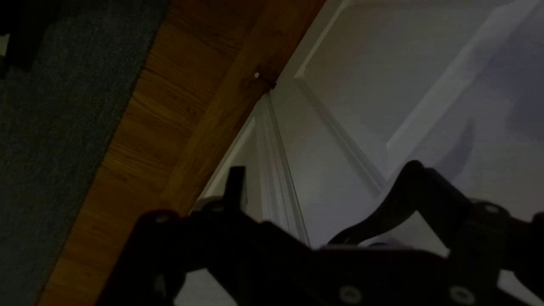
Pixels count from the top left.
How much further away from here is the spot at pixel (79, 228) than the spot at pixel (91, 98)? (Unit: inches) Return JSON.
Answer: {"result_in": 8.3}
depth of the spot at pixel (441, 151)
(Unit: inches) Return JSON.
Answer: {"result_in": 10.8}
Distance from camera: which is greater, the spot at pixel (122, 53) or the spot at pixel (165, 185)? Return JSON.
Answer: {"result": "spot at pixel (165, 185)"}
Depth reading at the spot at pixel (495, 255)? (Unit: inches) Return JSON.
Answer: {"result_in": 3.4}
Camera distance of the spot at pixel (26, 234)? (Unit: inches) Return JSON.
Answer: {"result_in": 49.6}
